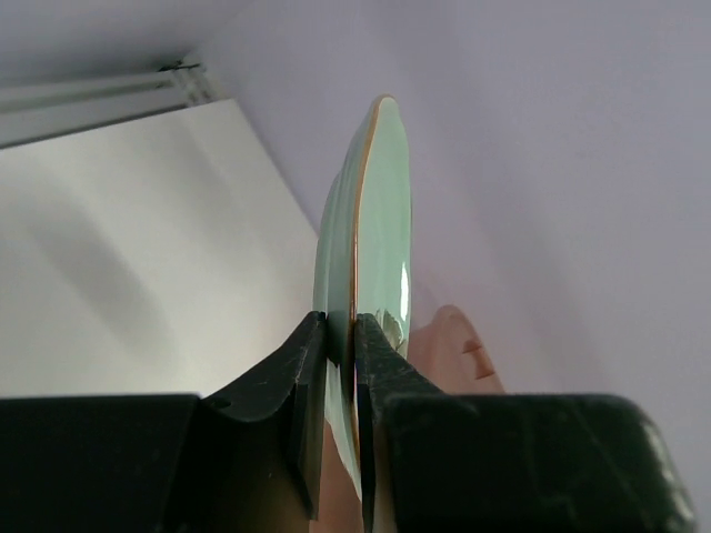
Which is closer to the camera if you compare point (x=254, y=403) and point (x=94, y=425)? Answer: point (x=94, y=425)
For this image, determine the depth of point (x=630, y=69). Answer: 45.5 centimetres
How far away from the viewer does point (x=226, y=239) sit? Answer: 44.6 centimetres
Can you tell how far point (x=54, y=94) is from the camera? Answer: 35.9 centimetres
